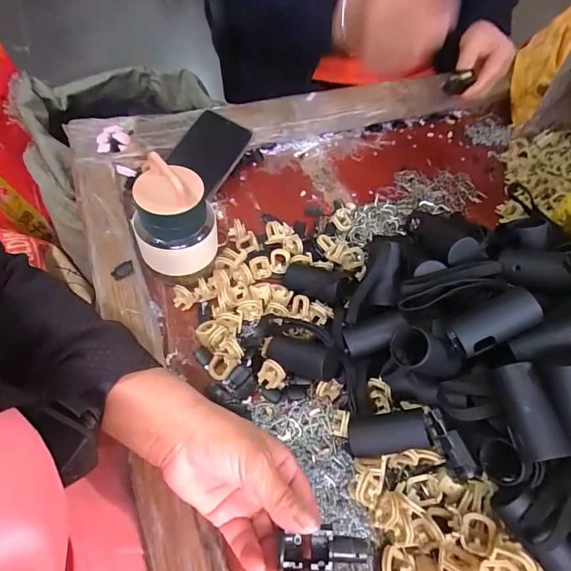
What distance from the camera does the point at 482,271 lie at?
31.5cm

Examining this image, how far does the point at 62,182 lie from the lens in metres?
0.687

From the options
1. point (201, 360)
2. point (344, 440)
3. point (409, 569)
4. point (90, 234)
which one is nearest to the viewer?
point (409, 569)

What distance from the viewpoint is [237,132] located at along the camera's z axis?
50.9 cm

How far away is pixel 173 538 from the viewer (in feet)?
0.916

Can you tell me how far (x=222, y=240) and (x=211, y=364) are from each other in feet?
0.523

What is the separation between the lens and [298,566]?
0.227 meters

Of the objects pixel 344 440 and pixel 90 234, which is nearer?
pixel 344 440

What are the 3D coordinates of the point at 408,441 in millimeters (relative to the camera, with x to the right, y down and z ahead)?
(95, 121, 296)

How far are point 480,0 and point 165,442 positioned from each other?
0.756 meters

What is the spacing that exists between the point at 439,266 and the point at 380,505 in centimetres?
19.9

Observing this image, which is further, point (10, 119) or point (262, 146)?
point (10, 119)

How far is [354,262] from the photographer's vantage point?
422 millimetres

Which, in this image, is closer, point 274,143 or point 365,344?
point 365,344

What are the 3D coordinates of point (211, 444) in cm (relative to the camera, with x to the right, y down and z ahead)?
(-4.6, 9.9, 23.7)

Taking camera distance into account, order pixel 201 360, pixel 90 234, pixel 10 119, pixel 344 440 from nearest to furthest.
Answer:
pixel 344 440 < pixel 201 360 < pixel 90 234 < pixel 10 119

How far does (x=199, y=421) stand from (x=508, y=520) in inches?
8.50

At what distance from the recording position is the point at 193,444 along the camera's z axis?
0.794 feet

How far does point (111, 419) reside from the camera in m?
0.255

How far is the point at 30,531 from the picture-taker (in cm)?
14.9

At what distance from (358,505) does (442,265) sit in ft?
0.680

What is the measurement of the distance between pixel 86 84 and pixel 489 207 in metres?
0.804

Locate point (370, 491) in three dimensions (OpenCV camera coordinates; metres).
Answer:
(0.066, 0.160, 0.296)
